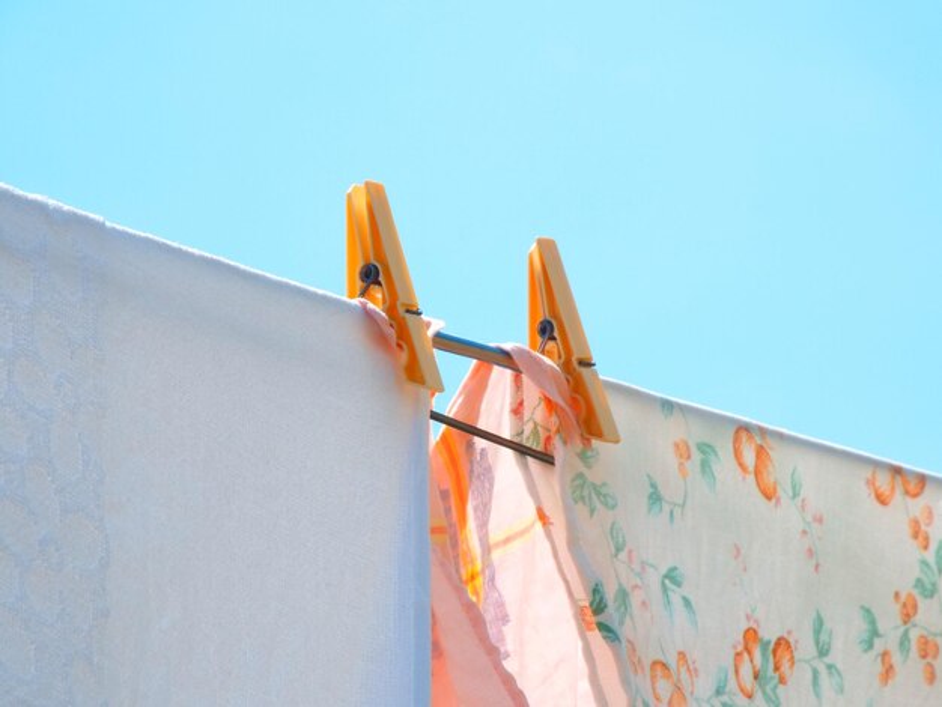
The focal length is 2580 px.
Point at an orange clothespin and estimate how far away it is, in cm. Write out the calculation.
Pixel: (387, 279)
Edge pixels: (352, 187), (429, 388)
Apparent span = √((429 − 352)² + (388 − 187)²) = 215 px
Real span ≈ 7.2 cm
Depth = focal length × real span / apparent span = 2580 × 7.2 / 215 = 86.4 cm
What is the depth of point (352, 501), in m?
0.830
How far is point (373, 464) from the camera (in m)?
0.838
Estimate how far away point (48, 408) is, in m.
0.768
